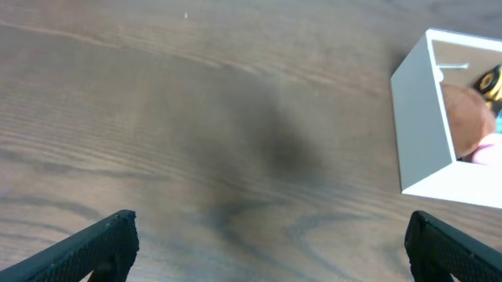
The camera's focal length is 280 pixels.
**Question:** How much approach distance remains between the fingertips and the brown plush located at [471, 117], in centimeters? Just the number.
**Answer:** 22

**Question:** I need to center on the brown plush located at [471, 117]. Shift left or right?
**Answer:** right

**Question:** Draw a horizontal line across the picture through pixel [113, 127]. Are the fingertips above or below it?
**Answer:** below

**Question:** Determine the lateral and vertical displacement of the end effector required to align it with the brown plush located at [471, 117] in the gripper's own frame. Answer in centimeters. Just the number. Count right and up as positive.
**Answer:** [23, -6]

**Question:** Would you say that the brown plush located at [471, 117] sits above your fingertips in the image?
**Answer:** yes

